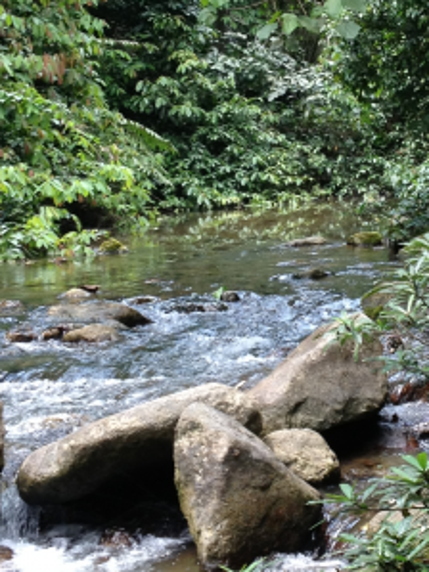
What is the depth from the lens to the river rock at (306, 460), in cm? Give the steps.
Edge pixels: (285, 428), (338, 481)
True size parallel to the image plane ≈ 38.3 cm
Size in pixels = √((338 − 285)² + (481 − 428)²) = 75 px
Focal length ≈ 1080 px
Depth = focal length × true size ÷ size in pixels = 1080 × 38.3 ÷ 75 = 551.5 cm
